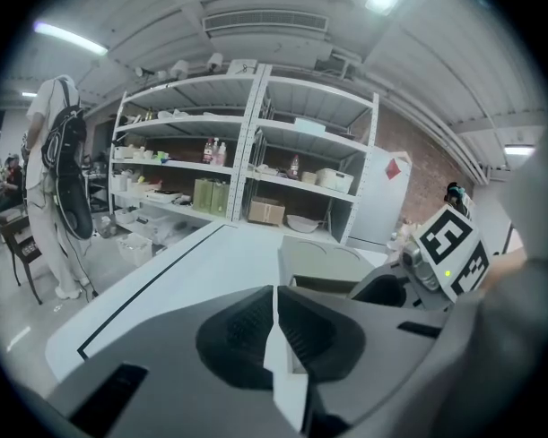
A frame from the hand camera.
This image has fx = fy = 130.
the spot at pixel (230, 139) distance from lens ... 1485 mm
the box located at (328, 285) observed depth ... 243 mm
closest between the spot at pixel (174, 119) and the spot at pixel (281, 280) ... the spot at pixel (281, 280)
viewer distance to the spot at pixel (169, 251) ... 262 mm
